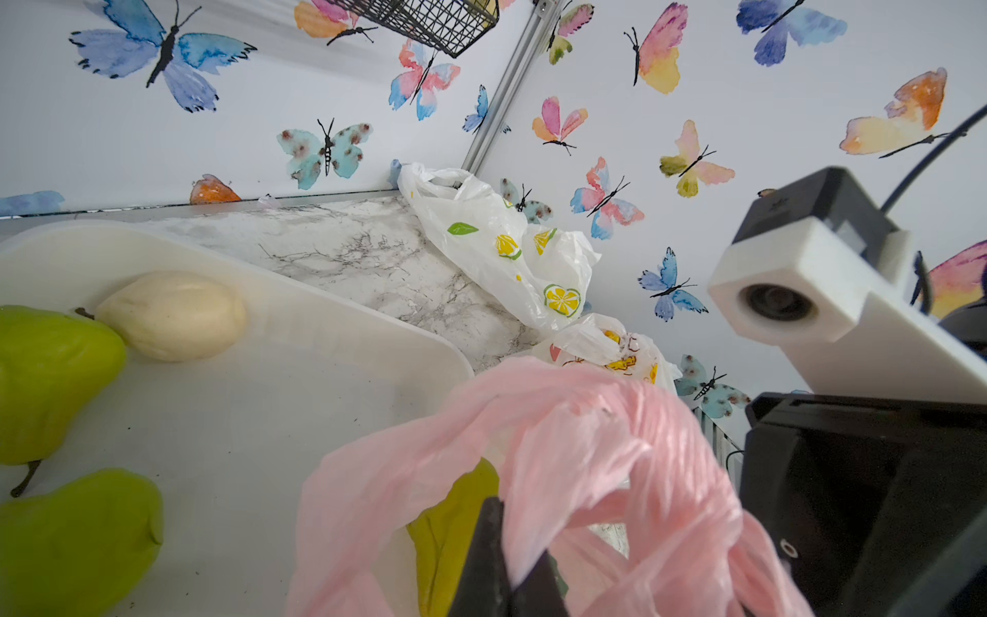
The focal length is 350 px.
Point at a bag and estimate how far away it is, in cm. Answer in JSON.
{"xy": [526, 262], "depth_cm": 60.3}
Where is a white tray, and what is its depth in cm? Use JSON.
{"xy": [227, 427], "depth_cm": 29.1}
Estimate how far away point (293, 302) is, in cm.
33.5
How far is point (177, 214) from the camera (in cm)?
39.1
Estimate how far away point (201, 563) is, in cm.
23.4
